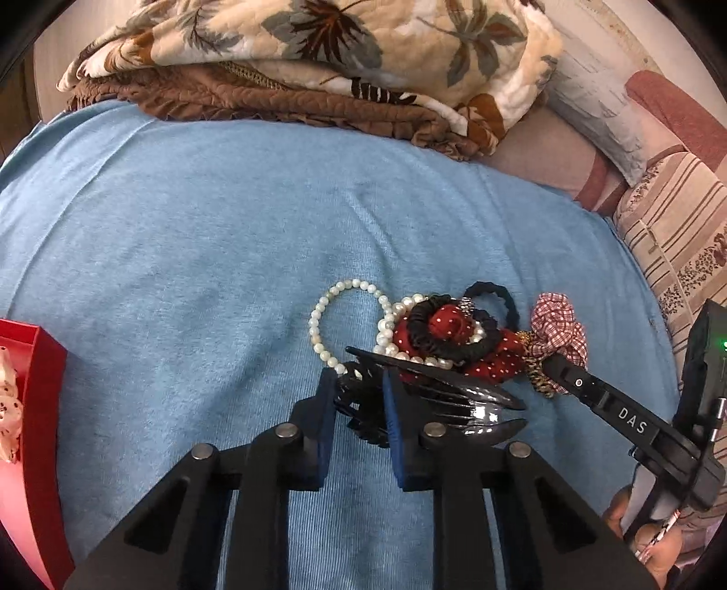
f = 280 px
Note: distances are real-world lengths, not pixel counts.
Question: Find the distance between the spot at pixel (540, 422) and the spot at pixel (365, 332).
Answer: 5.9 inches

Question: Need to know the nearer one: the spot at pixel (529, 209) or the spot at pixel (300, 280).
Answer: the spot at pixel (300, 280)

Question: Checking: how far is the spot at pixel (265, 96) from my camera right now?
Answer: 10.3 inches

Question: I need to know which is nearer the camera, the spot at pixel (555, 257) or the spot at pixel (365, 332).
Answer: the spot at pixel (365, 332)

